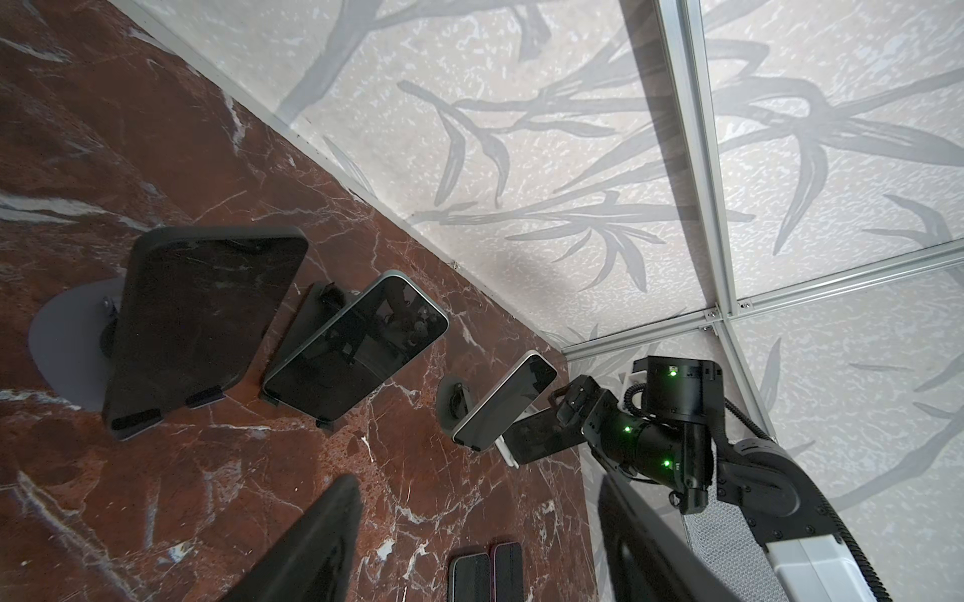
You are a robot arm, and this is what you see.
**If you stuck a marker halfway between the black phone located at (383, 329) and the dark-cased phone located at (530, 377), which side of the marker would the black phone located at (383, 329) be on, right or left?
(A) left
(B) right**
A

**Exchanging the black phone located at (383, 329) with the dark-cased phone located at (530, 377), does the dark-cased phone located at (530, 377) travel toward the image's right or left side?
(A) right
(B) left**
B

